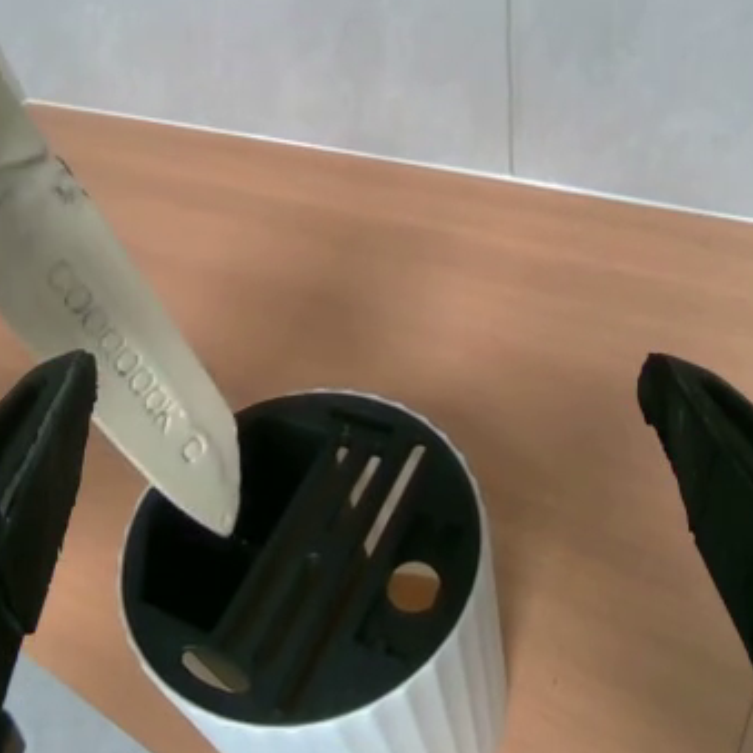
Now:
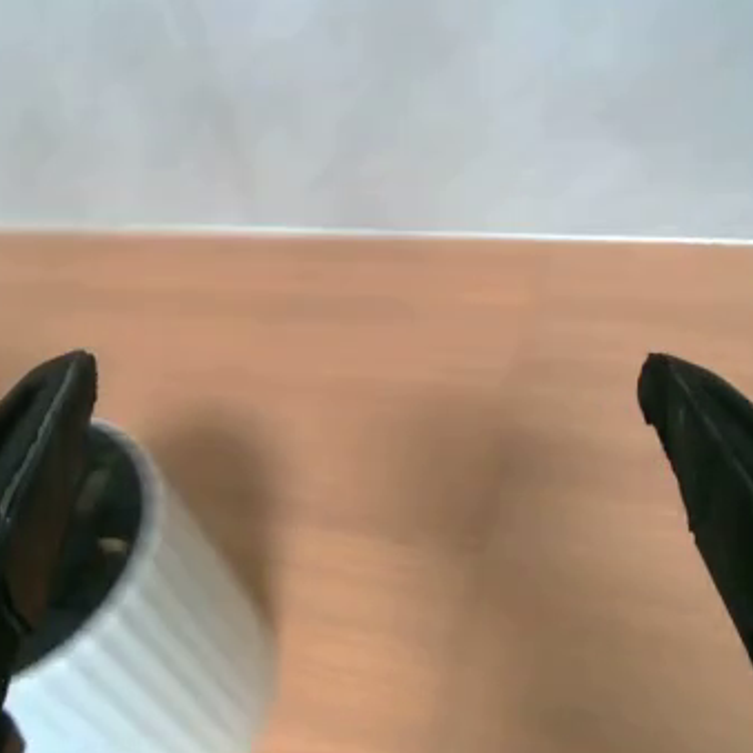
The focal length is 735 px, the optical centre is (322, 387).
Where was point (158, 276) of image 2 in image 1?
[406, 197]
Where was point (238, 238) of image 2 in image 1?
[507, 169]
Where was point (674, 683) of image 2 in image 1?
out of view
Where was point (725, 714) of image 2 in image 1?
out of view
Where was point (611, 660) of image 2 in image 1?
out of view
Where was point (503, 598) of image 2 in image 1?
out of view
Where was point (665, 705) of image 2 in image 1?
out of view
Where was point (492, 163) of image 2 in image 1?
out of view
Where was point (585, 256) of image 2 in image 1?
out of view
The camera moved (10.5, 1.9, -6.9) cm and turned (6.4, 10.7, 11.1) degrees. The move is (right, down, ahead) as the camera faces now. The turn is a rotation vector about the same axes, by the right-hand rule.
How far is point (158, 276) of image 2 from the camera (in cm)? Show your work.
In image 1: (406, 197)
Lens distortion: small
Without the rotation = (406, 197) rotated by (-6.4, -10.7, -11.1) degrees = (239, 283)
Shift in x = 239 - 158 = 81 px
Pixels from centre = 239 - 322 = -83 px
Depth = (focal length · move right - pixels from centre · move ahead) / shift = (735 · 10.5 - (-83) · (-6.9)) / 81 = (7717.5 - 572.7) / 81 = 7144.8 / 81 = 88.2 cm
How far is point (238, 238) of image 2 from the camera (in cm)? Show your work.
In image 1: (507, 169)
Lens distortion: small
Without the rotation = (507, 169) rotated by (-6.4, -10.7, -11.1) degrees = (329, 243)
Shift in x = 329 - 238 = 91 px
Pixels from centre = 329 - 322 = 7 px
Depth = (focal length · move right - pixels from centre · move ahead) / shift = (735 · 10.5 - 7 · (-6.9)) / 91 = (7717.5 - (-48.3)) / 91 = 7765.8 / 91 = 85.3 cm
